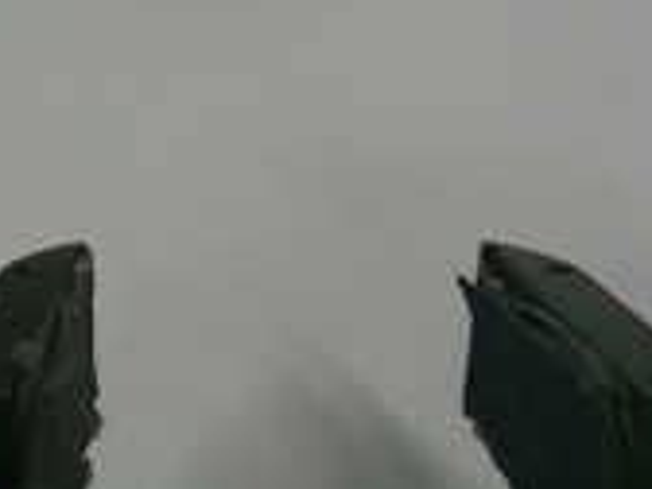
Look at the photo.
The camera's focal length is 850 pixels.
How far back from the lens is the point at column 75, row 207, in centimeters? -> 16
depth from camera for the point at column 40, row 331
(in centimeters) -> 8
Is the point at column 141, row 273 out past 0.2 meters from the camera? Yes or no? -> No
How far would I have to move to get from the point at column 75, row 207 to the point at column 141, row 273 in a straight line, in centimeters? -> 2
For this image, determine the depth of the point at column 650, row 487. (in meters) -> 0.07
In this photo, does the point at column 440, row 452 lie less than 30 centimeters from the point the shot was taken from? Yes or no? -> Yes
